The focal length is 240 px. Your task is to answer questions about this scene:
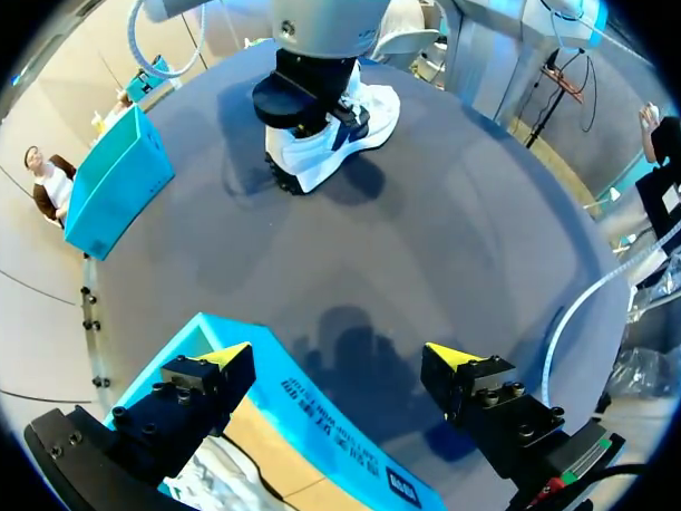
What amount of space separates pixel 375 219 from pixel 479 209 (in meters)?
0.179

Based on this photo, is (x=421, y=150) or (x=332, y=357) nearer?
(x=332, y=357)

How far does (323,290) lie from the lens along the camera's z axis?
30.7 centimetres

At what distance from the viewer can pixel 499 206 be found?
333 mm

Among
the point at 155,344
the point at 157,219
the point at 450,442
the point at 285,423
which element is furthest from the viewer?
the point at 157,219

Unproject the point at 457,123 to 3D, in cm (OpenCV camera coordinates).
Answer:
(25.4, -28.7, 40.8)

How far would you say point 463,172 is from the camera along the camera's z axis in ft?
1.183

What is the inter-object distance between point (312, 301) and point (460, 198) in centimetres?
28.2

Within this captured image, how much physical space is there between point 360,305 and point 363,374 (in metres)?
0.089

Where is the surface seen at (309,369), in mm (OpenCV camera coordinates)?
(-39, 144, 271)

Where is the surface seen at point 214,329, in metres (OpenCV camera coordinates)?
(-0.100, 0.059, 0.162)

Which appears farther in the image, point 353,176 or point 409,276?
point 353,176

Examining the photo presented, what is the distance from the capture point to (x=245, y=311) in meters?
0.303

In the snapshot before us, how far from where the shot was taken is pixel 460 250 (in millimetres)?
312

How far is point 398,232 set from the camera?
32.8cm

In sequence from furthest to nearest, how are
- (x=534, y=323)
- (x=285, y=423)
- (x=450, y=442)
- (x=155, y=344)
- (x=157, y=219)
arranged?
(x=157, y=219), (x=155, y=344), (x=534, y=323), (x=450, y=442), (x=285, y=423)

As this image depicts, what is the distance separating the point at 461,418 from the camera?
61mm

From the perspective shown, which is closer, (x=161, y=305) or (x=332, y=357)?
(x=332, y=357)

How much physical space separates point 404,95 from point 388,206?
1.093 feet

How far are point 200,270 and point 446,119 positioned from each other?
1.840 ft

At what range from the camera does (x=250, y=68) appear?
590mm

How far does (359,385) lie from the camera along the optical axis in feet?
0.854

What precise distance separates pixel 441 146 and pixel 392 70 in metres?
0.336
